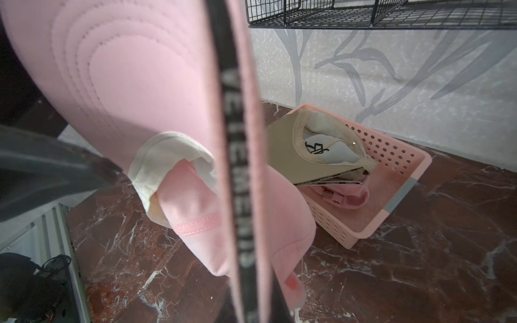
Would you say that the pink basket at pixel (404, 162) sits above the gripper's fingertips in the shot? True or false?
True.
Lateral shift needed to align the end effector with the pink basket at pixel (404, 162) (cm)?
29.9 cm right.
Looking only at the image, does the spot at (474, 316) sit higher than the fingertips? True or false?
False.
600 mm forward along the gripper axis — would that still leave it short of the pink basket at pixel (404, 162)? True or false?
False.
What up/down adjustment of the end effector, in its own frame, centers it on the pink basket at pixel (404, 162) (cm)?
7.1 cm down.
